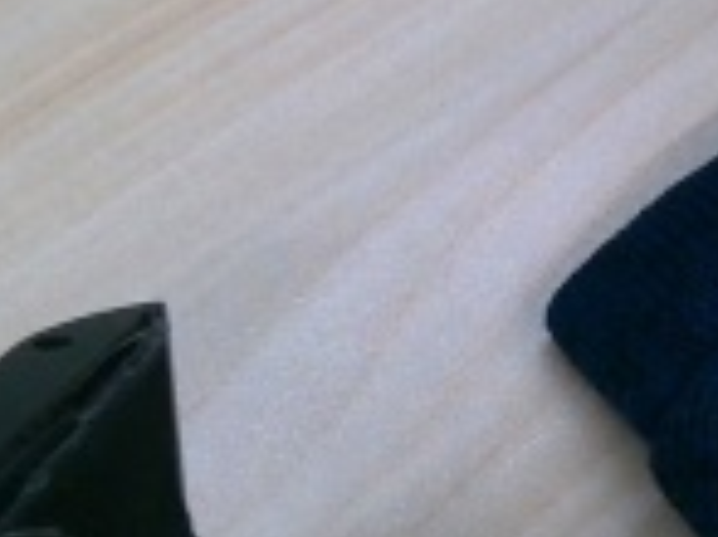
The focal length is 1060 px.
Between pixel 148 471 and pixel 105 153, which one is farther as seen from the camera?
pixel 105 153

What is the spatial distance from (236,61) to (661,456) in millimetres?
87

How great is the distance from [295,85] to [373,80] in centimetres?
1.2

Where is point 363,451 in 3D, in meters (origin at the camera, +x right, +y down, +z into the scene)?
(0.001, 0.024, 0.139)

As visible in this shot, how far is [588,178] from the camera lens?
0.150 meters

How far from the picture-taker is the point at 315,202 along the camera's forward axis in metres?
0.154

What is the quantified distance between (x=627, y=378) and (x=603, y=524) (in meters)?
0.020

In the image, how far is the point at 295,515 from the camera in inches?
5.38

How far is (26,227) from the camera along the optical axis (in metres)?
0.157

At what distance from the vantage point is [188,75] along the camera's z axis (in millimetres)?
165

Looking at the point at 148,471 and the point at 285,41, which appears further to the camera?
the point at 285,41

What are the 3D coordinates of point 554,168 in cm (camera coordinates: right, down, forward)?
(2.9, -1.4, 15.2)

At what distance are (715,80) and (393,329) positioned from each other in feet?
0.203

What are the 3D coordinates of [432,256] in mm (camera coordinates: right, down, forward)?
(11, -2, 148)

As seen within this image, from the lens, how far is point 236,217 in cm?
15.4

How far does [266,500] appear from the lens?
0.452ft

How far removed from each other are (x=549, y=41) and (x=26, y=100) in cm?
7.7

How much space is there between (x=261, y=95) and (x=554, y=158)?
44mm

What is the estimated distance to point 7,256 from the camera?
0.156m

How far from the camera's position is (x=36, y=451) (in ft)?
0.255
